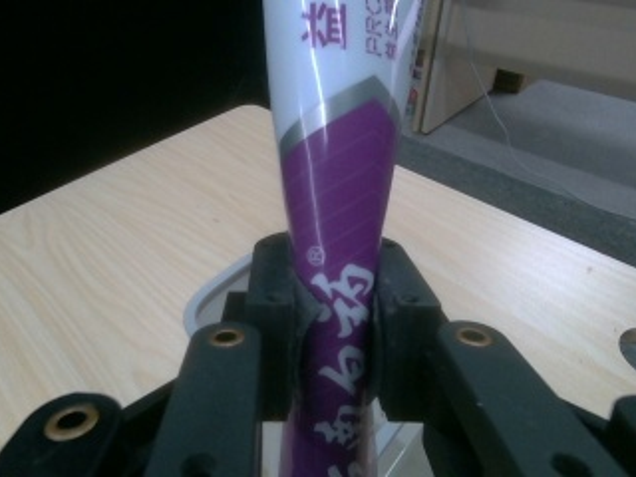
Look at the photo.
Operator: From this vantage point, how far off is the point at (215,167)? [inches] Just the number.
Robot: 20.2
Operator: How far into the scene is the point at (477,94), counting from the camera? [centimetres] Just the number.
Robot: 195.8
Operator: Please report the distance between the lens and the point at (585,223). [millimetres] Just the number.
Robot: 1403
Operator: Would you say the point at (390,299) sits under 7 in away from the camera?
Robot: yep
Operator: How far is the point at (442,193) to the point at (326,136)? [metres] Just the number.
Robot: 0.410
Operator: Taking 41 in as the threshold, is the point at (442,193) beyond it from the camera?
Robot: nope
